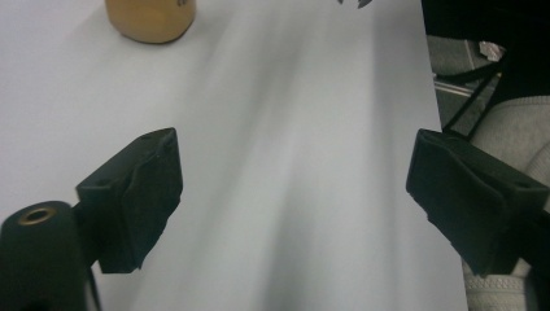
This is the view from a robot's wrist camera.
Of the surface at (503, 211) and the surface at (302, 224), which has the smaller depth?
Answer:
The surface at (503, 211).
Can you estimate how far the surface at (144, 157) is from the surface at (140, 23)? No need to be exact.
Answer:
209 mm.
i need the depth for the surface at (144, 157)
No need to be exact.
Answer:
78 mm.
